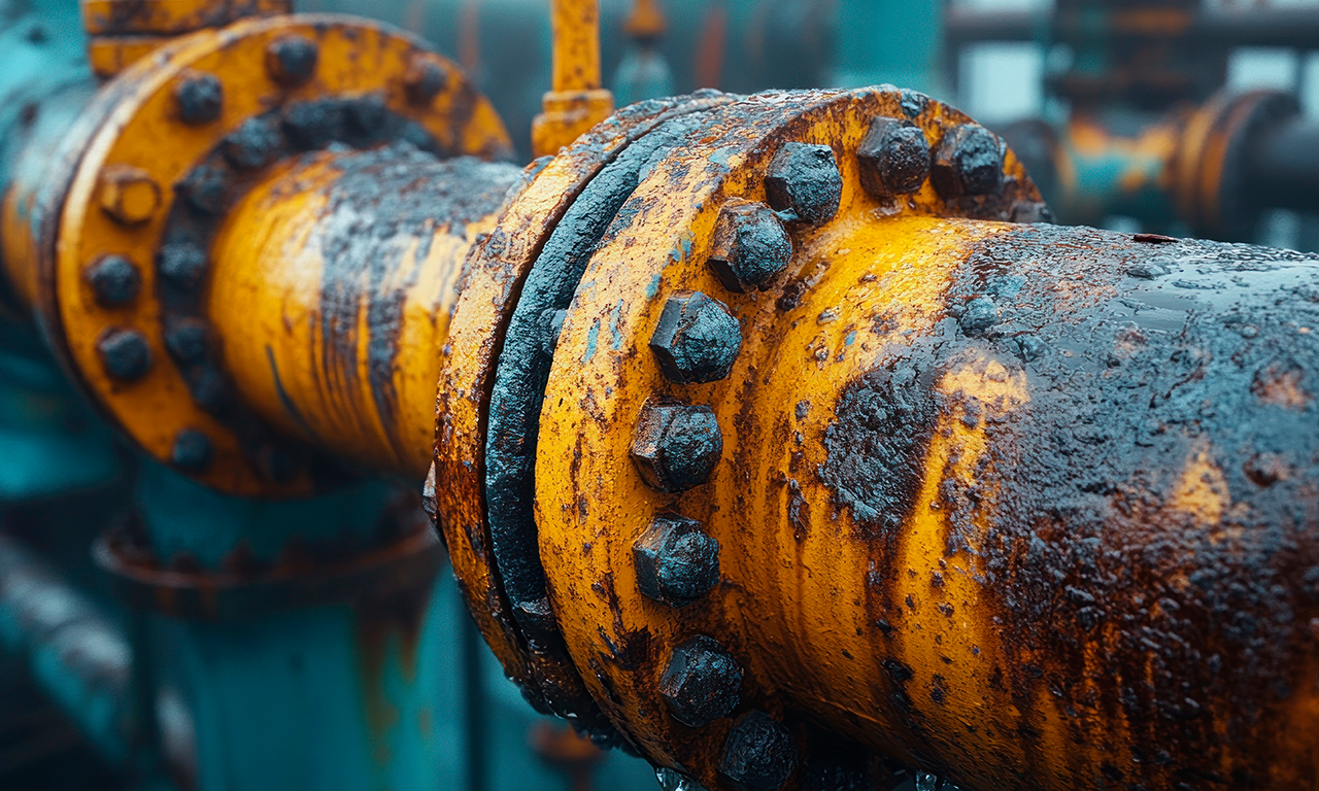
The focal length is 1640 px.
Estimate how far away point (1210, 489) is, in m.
0.630
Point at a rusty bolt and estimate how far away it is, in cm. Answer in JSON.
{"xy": [696, 339], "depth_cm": 74.6}
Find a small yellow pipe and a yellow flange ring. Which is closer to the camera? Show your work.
Small yellow pipe: pixel (348, 296), depth ≈ 103.3 cm
Yellow flange ring: pixel (479, 371), depth ≈ 81.4 cm
Depths: 81.4 < 103.3
Closer to the camera: yellow flange ring
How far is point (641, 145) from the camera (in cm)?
84.6
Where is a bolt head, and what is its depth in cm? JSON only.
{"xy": [677, 446], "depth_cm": 74.6}
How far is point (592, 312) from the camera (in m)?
0.762
